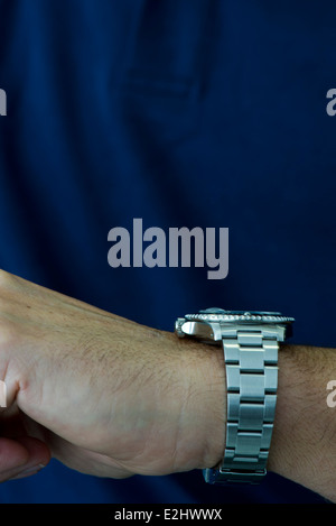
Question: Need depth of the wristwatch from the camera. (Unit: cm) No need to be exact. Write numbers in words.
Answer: thirty-three centimetres

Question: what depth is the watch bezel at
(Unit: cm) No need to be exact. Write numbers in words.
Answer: thirty-five centimetres

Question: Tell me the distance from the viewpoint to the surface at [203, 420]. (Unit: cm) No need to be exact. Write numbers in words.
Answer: thirty-three centimetres

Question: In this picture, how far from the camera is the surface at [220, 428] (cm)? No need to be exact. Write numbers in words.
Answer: thirty-three centimetres

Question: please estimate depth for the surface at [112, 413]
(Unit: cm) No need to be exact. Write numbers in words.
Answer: thirty-two centimetres

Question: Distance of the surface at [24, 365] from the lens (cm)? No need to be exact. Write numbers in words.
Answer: thirty-two centimetres

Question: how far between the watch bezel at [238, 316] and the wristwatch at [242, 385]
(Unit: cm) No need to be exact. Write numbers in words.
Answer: three centimetres

